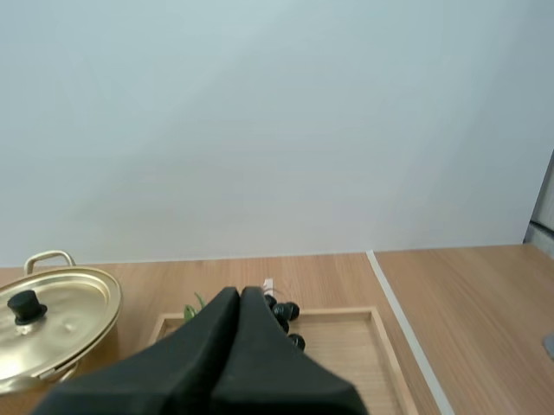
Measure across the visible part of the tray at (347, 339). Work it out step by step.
Physical span ≈ 13.3 cm
Edge pixels: (318, 309), (412, 397)
Apparent span = √((412 − 318)² + (397 − 309)²) = 129 px
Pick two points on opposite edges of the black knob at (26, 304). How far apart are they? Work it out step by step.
Physical span ≈ 3.0 cm
Edge pixels: (21, 292), (33, 321)
Apparent span = √((33 − 21)² + (321 − 292)²) = 31 px
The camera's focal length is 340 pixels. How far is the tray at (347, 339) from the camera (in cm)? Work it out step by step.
Depth = focal length × physical span / apparent span = 340 × 13.3 / 129 = 35.1 cm
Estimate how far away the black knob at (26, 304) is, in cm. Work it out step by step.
Depth = focal length × physical span / apparent span = 340 × 3.0 / 31 = 32.9 cm
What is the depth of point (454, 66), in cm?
41.9
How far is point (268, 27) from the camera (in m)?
0.393
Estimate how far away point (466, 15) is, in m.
0.393
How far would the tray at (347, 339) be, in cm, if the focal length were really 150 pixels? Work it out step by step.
Depth = focal length × physical span / apparent span = 150 × 13.3 / 129 = 15.5 cm
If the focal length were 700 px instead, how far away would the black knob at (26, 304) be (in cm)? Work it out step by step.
Depth = focal length × physical span / apparent span = 700 × 3.0 / 31 = 67.7 cm
